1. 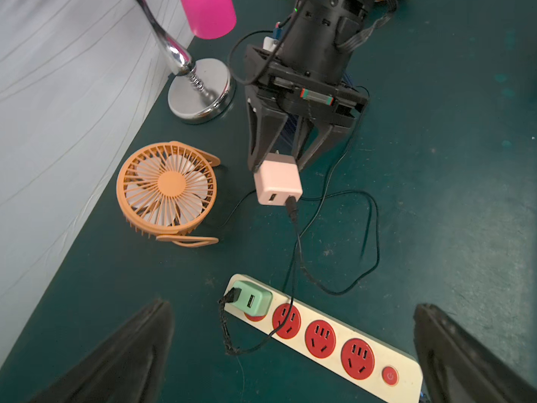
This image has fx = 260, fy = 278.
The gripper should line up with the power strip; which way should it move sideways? right
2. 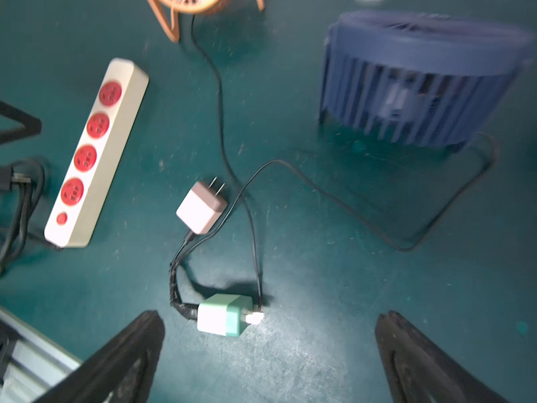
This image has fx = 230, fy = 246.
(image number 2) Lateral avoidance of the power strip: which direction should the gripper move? right
